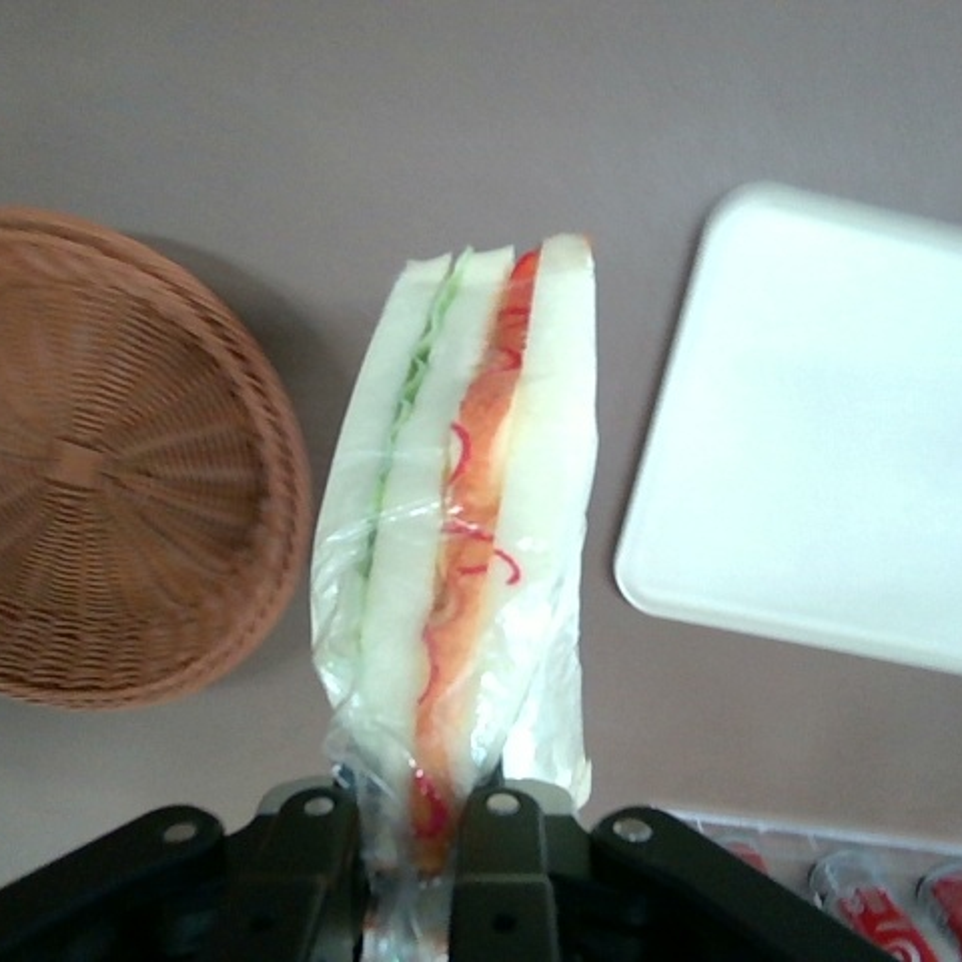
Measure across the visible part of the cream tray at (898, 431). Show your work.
True size ≈ 28.2 cm
Edge pixels: (864, 657), (948, 226)
Size in the image = √((948 − 864)² + (657 − 226)²) = 439 px
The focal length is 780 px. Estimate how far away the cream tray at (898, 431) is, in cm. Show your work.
Depth = focal length × true size / size in the image = 780 × 28.2 / 439 = 50.1 cm
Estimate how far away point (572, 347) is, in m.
0.161
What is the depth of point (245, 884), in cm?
9.1
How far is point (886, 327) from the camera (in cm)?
46.6
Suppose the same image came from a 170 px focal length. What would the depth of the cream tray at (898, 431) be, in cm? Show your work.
Depth = focal length × true size / size in the image = 170 × 28.2 / 439 = 10.9 cm
